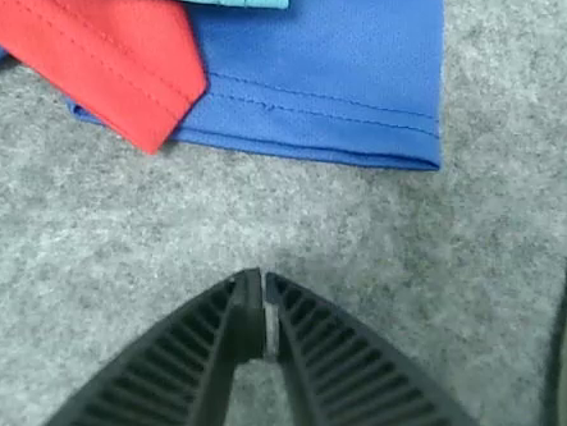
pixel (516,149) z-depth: 18.1cm
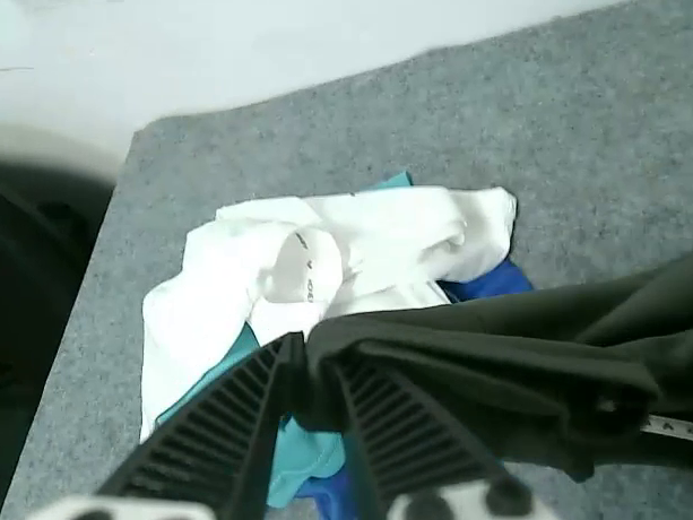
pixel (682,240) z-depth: 32.7cm
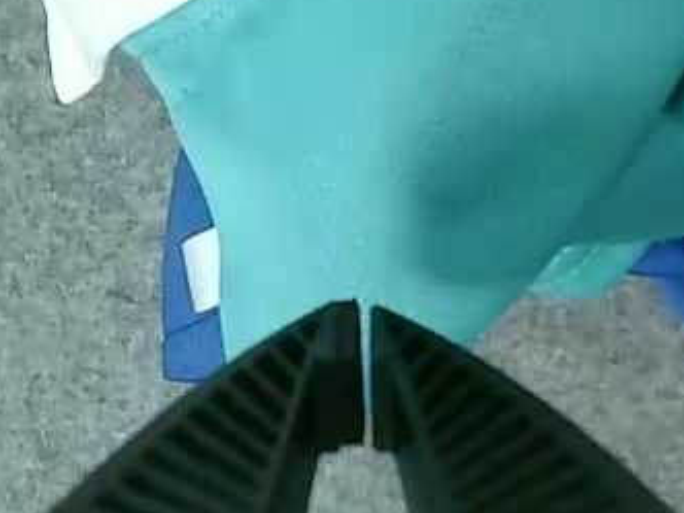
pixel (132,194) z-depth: 25.7cm
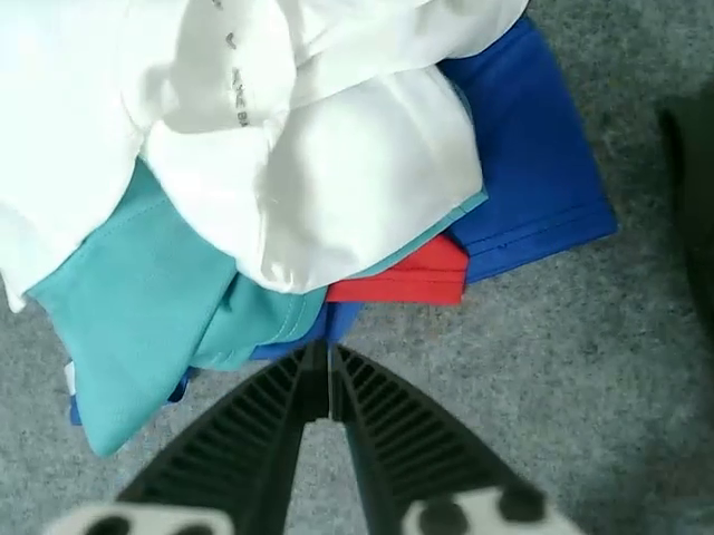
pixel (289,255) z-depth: 18.6cm
